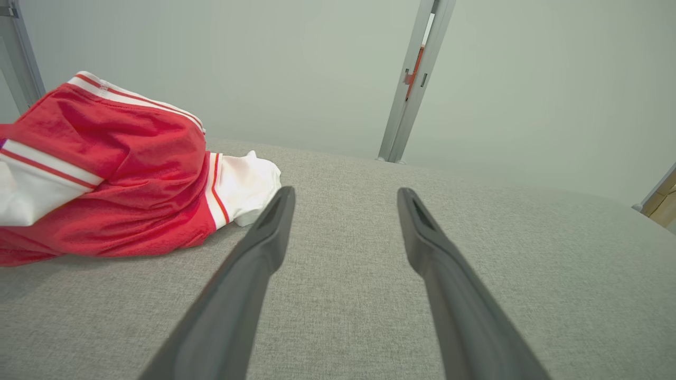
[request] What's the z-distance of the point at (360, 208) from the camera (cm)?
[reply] 32.9 cm
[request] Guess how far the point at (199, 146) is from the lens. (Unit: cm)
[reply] 26.5 cm
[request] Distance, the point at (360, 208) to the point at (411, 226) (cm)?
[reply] 24.2 cm
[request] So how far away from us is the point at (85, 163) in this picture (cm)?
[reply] 19.1 cm
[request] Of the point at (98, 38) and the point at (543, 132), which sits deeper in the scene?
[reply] the point at (543, 132)
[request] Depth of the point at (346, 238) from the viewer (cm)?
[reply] 28.1 cm
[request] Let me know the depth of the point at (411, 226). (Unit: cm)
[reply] 8.8 cm
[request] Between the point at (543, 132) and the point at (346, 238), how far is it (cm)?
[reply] 79.4 cm
